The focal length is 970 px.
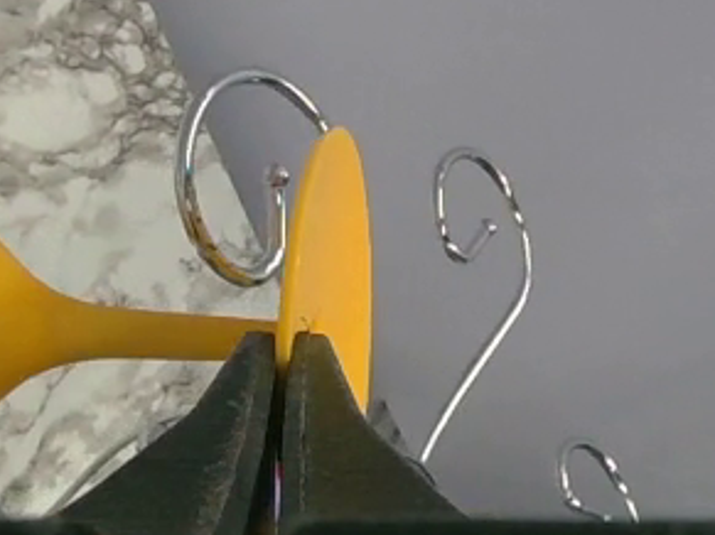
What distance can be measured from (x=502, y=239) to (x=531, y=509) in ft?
0.854

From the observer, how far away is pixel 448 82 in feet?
2.212

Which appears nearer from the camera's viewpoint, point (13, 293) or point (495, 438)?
point (13, 293)

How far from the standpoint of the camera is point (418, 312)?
0.784m

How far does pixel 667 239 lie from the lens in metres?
0.663

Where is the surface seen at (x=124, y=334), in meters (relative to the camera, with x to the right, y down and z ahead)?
(-0.037, 0.011, 0.151)

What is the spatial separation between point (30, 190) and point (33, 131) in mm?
38

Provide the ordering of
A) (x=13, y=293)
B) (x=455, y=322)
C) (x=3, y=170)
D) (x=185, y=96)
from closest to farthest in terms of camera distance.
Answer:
(x=13, y=293) < (x=3, y=170) < (x=185, y=96) < (x=455, y=322)

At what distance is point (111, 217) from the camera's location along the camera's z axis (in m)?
0.625

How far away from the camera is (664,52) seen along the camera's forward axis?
601mm

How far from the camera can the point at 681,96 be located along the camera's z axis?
24.04 inches

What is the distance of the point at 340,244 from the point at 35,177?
17.38 inches

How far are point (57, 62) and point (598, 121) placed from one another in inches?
14.01

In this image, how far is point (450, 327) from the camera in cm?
77.7

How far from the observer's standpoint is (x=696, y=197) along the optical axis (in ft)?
2.096

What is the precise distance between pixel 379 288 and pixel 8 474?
35.0cm

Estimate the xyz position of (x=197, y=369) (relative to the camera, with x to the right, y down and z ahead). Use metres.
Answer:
(-0.111, 0.070, 0.670)

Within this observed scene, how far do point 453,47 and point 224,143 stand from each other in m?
0.203

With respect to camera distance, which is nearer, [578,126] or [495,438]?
[578,126]

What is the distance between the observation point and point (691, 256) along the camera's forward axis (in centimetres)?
66.2

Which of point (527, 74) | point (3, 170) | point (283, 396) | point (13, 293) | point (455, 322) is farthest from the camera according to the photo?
point (455, 322)

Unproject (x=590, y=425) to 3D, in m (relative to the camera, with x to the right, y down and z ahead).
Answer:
(0.183, 0.124, 0.767)

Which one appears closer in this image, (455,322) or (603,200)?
(603,200)
